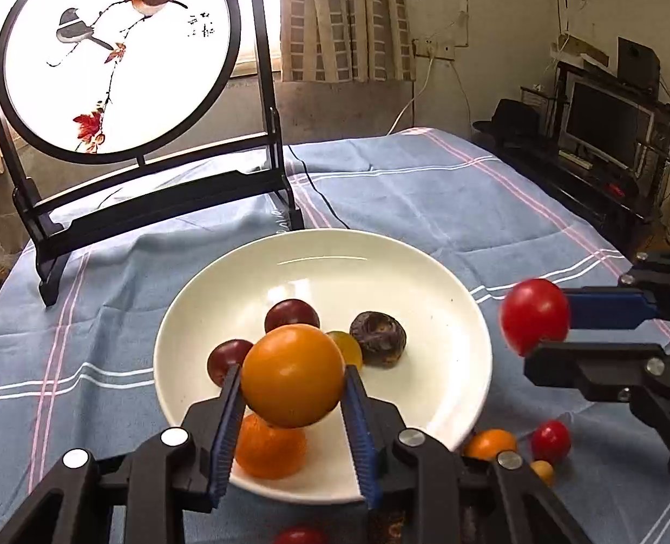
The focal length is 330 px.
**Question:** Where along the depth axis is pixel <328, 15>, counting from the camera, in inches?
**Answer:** 27.9 in

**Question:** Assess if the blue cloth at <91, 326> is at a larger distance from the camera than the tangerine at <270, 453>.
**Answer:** yep

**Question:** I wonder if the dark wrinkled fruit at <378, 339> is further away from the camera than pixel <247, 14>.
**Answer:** nope

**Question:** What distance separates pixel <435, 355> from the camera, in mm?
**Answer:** 250 mm

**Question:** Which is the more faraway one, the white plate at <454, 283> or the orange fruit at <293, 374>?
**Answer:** the white plate

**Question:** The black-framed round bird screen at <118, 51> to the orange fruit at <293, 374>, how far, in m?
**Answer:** 0.389 m

